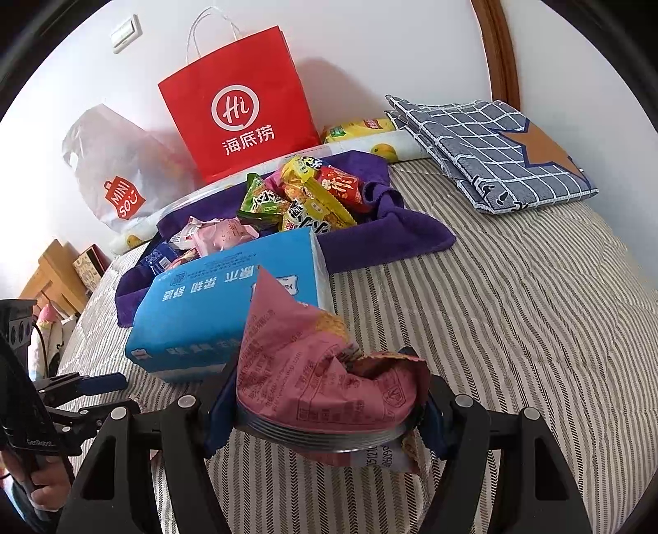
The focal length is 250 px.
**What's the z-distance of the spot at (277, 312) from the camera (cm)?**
Around 9.7 centimeters

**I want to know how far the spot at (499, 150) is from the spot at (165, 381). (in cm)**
Around 48.4 centimeters

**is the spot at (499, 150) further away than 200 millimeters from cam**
Yes

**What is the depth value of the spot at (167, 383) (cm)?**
Around 18.3 centimeters

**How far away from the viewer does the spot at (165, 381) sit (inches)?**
Around 6.9 inches

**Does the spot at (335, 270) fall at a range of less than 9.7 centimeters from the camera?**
No

